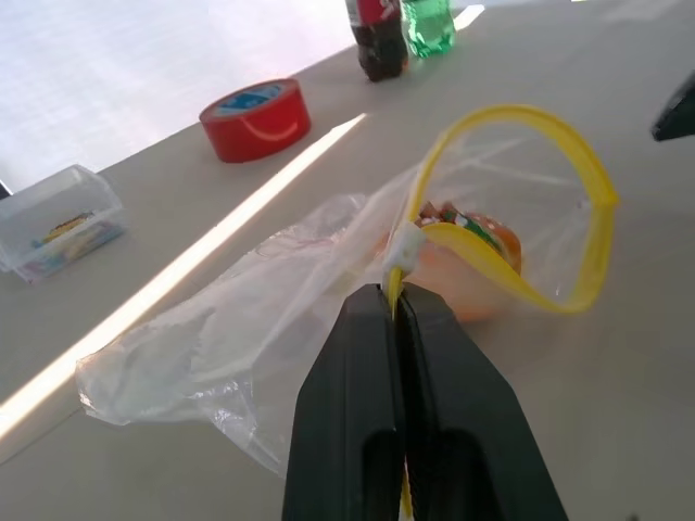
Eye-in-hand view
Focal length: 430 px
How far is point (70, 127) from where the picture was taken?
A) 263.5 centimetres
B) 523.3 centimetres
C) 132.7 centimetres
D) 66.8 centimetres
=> D
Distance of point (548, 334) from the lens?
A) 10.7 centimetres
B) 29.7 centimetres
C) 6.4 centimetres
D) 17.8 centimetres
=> D
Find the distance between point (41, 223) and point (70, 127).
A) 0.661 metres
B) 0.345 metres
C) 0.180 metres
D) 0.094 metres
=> B
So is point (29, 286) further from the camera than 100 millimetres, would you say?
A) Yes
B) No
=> A
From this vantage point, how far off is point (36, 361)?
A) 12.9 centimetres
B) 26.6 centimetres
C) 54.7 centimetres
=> B
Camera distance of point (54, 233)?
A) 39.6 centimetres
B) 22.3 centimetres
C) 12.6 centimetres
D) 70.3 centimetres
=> A
